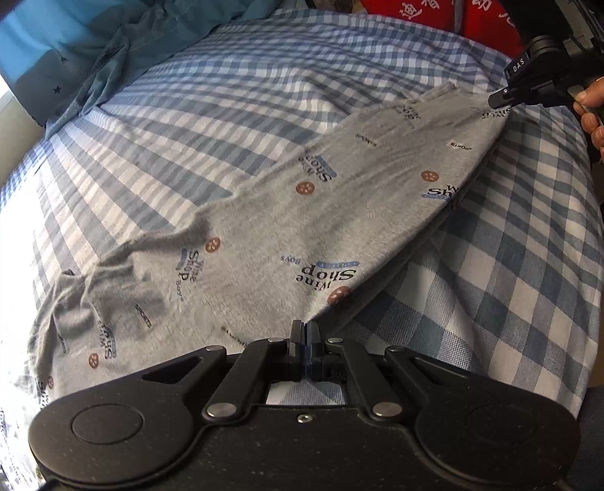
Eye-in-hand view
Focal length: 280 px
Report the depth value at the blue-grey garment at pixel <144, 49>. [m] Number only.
0.619
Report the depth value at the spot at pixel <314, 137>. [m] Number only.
0.301
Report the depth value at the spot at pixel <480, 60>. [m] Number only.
0.368
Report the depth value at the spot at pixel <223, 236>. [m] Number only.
0.240
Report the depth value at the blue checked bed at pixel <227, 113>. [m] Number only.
0.360
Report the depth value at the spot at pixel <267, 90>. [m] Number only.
0.375
